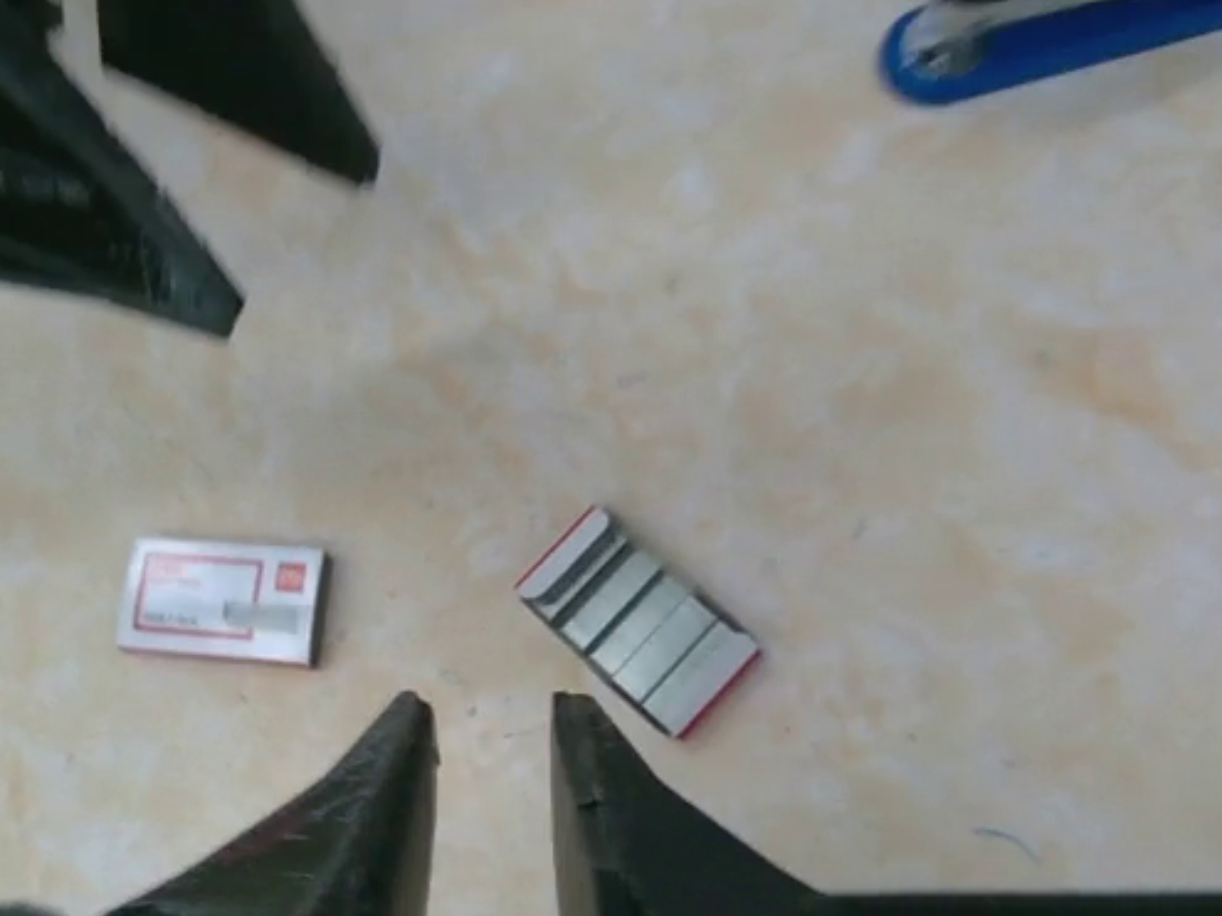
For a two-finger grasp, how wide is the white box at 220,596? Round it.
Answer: ~4 cm
